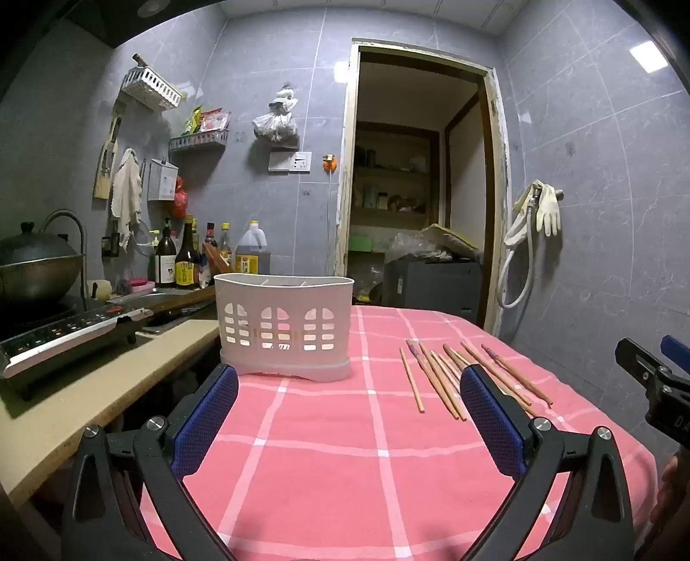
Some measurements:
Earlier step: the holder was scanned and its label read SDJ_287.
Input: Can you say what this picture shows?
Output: It shows a kitchen with a pale slotted holder and a group of loose wooden sticks, likely chopsticks, on a table with a pink checked cloth.
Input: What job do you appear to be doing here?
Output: Putting chopsticks into a holder
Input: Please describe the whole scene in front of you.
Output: A table with a pink and white checked cloth holds a pale slotted container and several loose wooden sticks that look like chopsticks. To the left is a counter with a dark wok on a cooker and a group of bottles, and grey tiled walls surround an open doorway to a room with shelves. Black gripper jaws with blue pads reach in from the lower edge.
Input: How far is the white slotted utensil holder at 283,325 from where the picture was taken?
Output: 314 mm.
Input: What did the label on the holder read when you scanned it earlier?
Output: SDJ_287
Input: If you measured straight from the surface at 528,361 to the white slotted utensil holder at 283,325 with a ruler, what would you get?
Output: 423 mm.
